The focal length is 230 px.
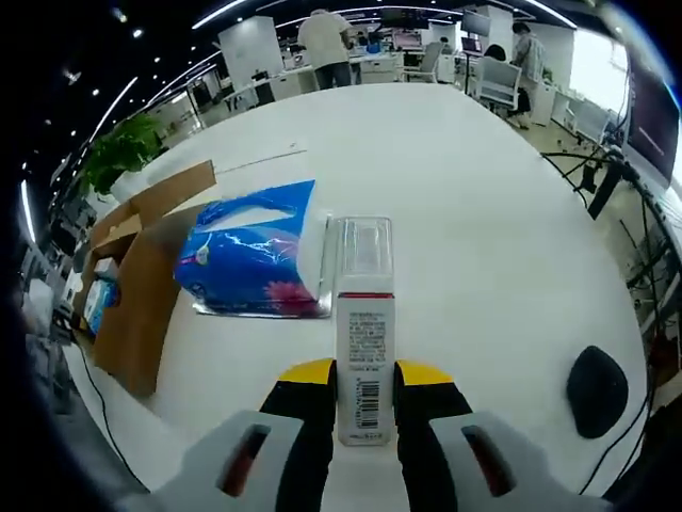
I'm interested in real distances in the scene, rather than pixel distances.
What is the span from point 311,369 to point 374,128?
0.42 meters

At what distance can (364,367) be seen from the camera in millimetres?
100

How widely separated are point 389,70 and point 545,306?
9.834ft

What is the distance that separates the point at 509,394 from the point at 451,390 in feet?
0.33

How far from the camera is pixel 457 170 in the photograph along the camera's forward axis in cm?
27.2

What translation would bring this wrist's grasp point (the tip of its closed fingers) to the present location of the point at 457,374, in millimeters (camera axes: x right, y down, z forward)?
(61, 28, 10)

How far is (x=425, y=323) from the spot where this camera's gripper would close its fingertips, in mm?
55

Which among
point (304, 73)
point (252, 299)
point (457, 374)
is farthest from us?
point (304, 73)

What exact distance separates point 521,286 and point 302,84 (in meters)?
3.21

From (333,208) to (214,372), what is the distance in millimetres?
214

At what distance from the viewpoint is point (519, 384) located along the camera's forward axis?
0.12m

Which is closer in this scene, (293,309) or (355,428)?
(355,428)

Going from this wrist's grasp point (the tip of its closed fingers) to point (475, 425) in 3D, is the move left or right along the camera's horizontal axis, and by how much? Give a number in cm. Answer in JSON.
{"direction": "right", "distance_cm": 2.7}

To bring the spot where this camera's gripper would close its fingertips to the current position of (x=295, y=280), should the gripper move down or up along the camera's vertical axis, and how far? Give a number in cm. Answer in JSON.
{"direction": "up", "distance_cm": 4.2}

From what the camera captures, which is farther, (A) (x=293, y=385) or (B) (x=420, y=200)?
(B) (x=420, y=200)

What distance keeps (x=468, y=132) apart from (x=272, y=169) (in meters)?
0.37

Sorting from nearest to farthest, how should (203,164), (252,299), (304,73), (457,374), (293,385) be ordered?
(293,385)
(457,374)
(252,299)
(203,164)
(304,73)

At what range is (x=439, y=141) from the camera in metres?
0.33

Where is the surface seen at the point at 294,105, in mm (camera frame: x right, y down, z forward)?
(-218, -534, 612)

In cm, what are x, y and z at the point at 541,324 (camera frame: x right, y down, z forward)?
(16.1, 5.6, 14.2)

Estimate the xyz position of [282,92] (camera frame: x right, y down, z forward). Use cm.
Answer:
(-101.4, -226.7, 226.4)

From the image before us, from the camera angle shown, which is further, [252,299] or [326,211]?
[326,211]

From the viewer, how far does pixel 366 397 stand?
9.6 centimetres

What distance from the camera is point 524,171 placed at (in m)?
0.27

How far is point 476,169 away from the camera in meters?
0.27

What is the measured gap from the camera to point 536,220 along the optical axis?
0.21m

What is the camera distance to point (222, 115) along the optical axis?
139.90 inches
